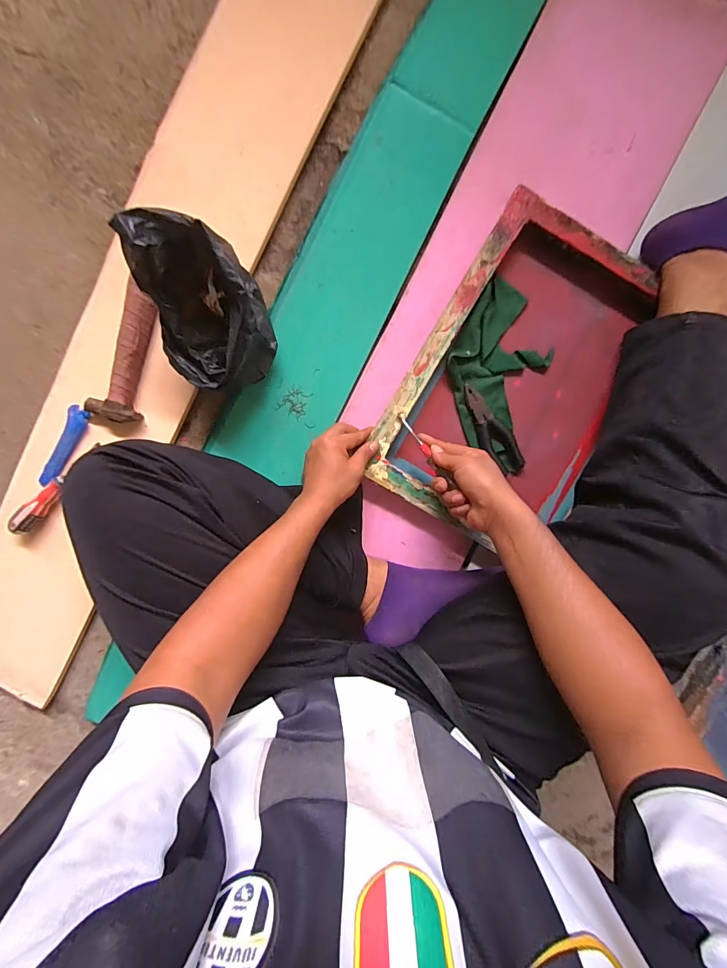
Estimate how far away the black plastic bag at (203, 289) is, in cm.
50.7
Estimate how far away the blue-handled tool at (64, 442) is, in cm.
60.2
